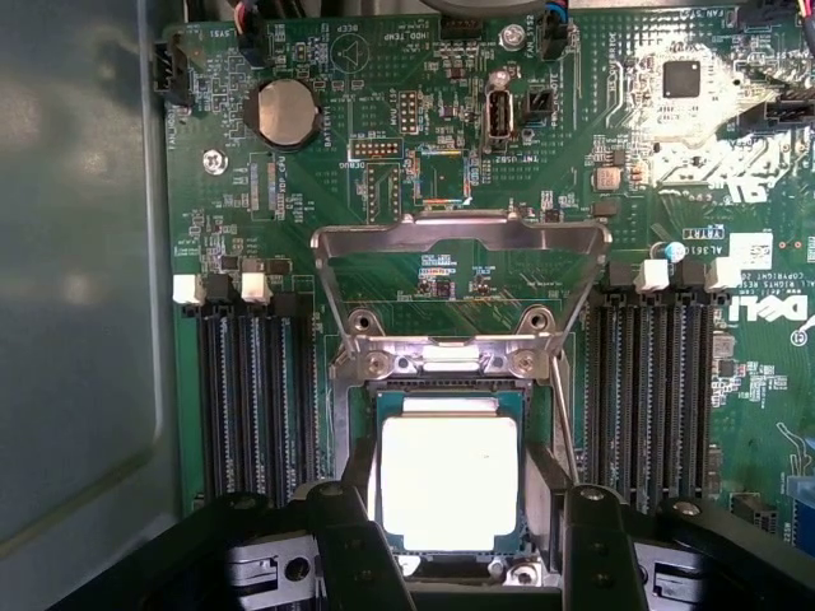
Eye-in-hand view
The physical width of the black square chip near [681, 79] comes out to 1.1 cm.
